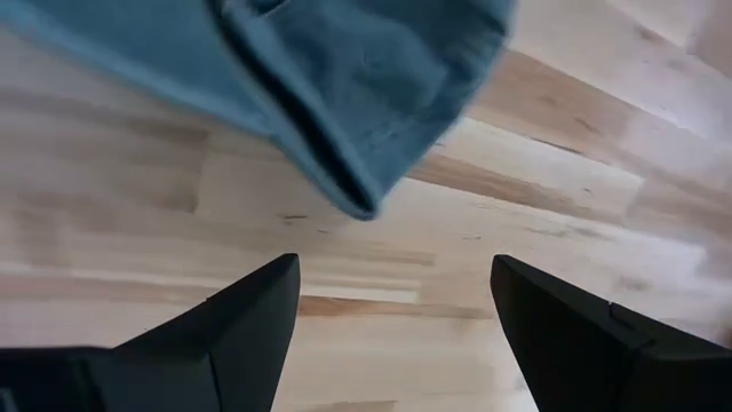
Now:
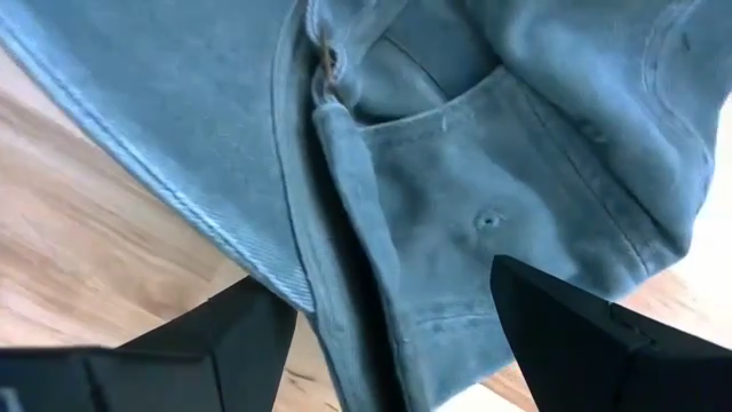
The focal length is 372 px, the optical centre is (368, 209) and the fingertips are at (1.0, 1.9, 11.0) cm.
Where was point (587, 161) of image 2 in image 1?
out of view
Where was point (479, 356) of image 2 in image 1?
[401, 155]
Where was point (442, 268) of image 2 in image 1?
[355, 104]
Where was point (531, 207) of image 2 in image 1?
[399, 40]
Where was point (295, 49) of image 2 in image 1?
out of view
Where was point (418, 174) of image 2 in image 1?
[315, 38]
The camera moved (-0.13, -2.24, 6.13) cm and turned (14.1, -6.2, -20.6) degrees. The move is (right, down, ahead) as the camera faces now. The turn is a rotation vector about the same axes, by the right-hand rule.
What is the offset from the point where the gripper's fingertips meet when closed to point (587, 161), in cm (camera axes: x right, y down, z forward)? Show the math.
Match in image 1: out of view, so can't triangulate
Estimated depth ~ 11.9 cm
Right of the camera = (x - centre x) * depth / focal length = (587 - 368) * 11.9 / 372 = 7.0 cm
Down from the camera = (y - centre y) * depth / focal length = (161 - 209) * 11.9 / 372 = -1.5 cm
Offset = (right, down, depth) - fingertips = (7.0, -1.5, 11.9) - (1.0, 1.9, 11.0) = (6.0, -3.4, 0.9) cm
Would the fingertips close on that exact spot? no
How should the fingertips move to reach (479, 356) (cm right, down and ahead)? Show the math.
Match in image 1: (401, 155)
Lens distortion: small
Corrected for the turn = (401, 155) rotated by (-14.1, 6.2, 20.6) degrees = (442, 268)
Disparity in y = 268 - 356 = -88 px
Pixels from centre = 268 - 209 = 59 px
Depth = (focal length * move down - pixels from centre * move ahead) / disparity = (372 * (-2.24) - 59 * 6.13) / (-88) = (-833.28 - 361.67) / (-88) = -1194.95 / (-88) = 13.6 cm
Right of the camera = (x - centre x) * depth / focal length = (479 - 368) * 13.6 / 372 = 4.1 cm
Down from the camera = (y - centre y) * depth / focal length = (356 - 209) * 13.6 / 372 = 5.4 cm
Offset = (right, down, depth) - fingertips = (4.1, 5.4, 13.6) - (1.0, 1.9, 11.0) = (3.1, 3.5, 2.6) cm
Would the fingertips close on that exact spot? no
